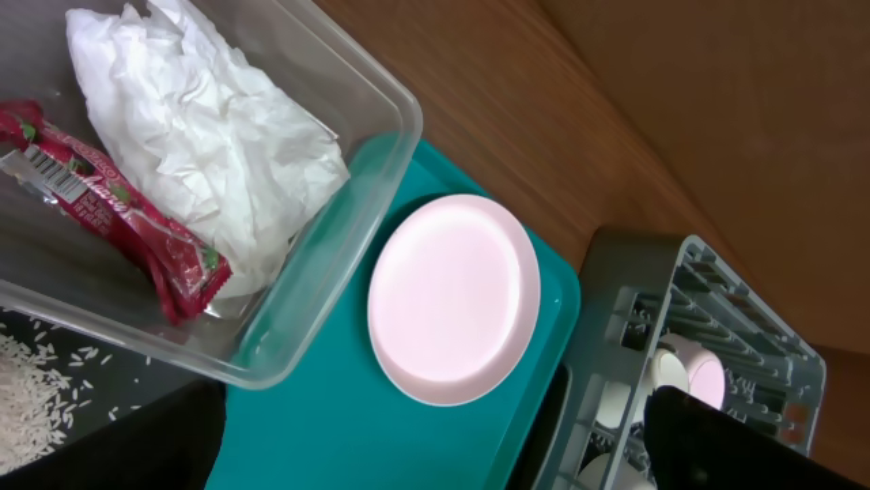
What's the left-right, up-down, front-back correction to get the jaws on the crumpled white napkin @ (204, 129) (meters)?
Move the gripper 0.139 m to the left, 0.019 m up and 0.196 m forward.
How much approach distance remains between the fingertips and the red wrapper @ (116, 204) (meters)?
About 0.142 m along the axis.
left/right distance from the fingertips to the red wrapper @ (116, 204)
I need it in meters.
Maybe 0.166 m to the left.
